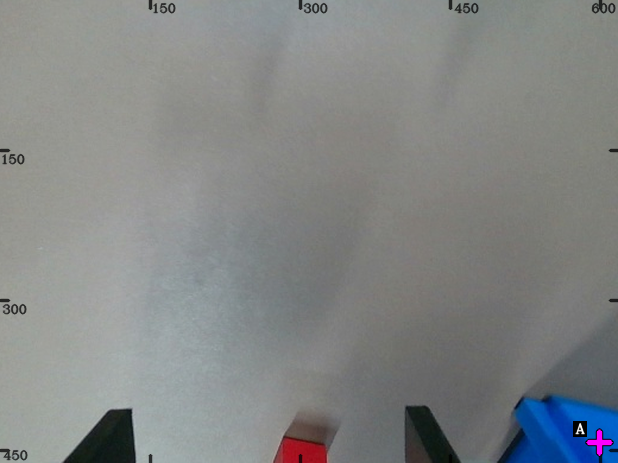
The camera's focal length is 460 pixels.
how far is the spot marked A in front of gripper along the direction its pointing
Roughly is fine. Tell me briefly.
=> The spot marked A is 13 cm ahead.
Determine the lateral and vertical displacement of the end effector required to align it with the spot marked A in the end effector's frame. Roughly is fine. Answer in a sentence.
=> Move the gripper 21 cm to the right and 8 cm down.
